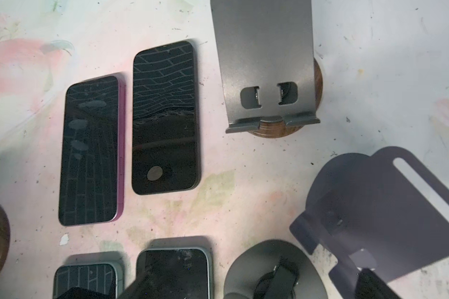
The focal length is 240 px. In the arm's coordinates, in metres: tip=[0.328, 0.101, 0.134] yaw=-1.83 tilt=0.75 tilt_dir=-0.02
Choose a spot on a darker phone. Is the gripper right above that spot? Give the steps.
Darker phone: pixel (179, 268)
Where the gripper would land: (280, 244)
Gap right in the image ≈ -0.088 m
Gap up in the image ≈ -0.018 m
Image right, in the arm's axes = (cos(yaw), sin(yaw)) = (cos(-1.83), sin(-1.83)) = (-0.256, -0.967)
Image up, in the arm's axes = (-sin(yaw), cos(yaw)) = (0.967, -0.256)
Move = gap right · image right + gap up · image up = -0.088 · (-0.256, -0.967) + (-0.018) · (0.967, -0.256) = (0.005, 0.090) m
Goal = tip + move = (0.328, 0.101) + (0.005, 0.090) = (0.333, 0.191) m
Distance to move = √(0.005² + 0.090²) = 0.090 m
Lined up (within 0.02 m)? 0.090 ≥ 0.02, so no
